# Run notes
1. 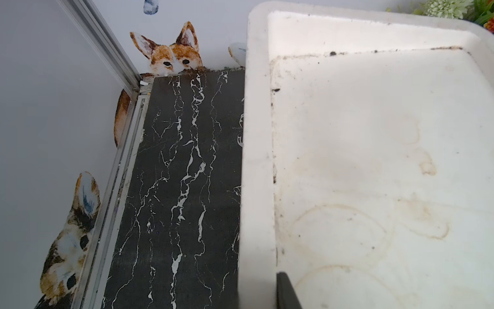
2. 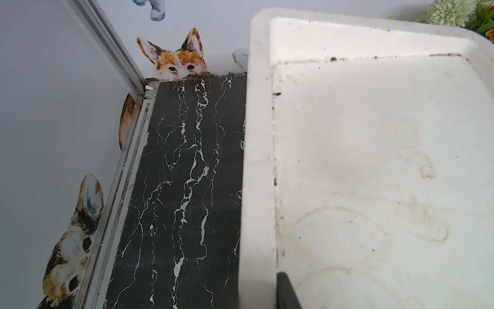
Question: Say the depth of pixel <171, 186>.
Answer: 0.422 m

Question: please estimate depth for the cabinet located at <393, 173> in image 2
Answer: 0.120 m

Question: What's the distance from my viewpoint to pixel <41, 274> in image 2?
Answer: 0.338 m

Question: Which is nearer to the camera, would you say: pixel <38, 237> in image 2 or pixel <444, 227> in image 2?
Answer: pixel <444, 227> in image 2

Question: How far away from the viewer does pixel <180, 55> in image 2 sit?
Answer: 0.535 m

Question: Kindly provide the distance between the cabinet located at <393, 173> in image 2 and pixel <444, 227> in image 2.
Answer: 0.034 m

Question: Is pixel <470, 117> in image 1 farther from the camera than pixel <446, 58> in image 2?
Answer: nope

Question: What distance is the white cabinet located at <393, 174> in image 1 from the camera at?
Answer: 0.118 m

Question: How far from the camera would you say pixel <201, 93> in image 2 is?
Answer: 0.530 m

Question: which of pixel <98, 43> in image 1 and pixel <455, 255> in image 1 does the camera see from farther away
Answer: pixel <98, 43> in image 1

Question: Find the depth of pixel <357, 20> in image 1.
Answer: 0.150 m

